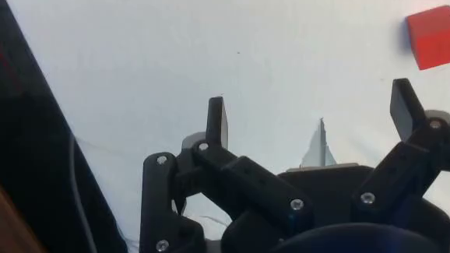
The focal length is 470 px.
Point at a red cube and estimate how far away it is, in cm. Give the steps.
Pixel: (434, 37)
Opposite edges: (426, 10), (440, 64)
Apparent span = sqrt((440 - 426)^2 + (64 - 10)^2) = 56 px
Physical span ≈ 6.6 cm
Depth = focal length * physical span / apparent span = 470 * 6.6 / 56 = 55.4 cm
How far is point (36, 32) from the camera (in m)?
0.596
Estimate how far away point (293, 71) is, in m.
0.634
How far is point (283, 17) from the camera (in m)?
0.576
